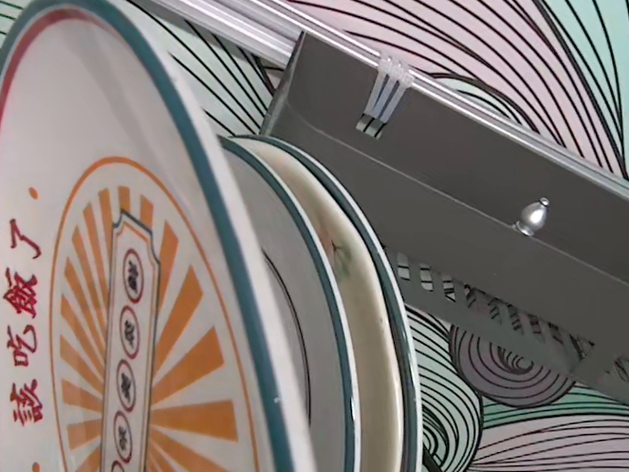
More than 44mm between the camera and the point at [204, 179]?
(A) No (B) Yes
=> B
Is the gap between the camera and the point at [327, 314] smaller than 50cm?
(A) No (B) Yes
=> B
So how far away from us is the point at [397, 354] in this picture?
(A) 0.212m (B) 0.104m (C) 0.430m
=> A
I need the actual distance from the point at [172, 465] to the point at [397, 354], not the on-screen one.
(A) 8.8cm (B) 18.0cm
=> A
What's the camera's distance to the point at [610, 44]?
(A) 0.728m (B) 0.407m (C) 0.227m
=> B
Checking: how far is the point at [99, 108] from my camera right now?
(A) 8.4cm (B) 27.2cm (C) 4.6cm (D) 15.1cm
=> D
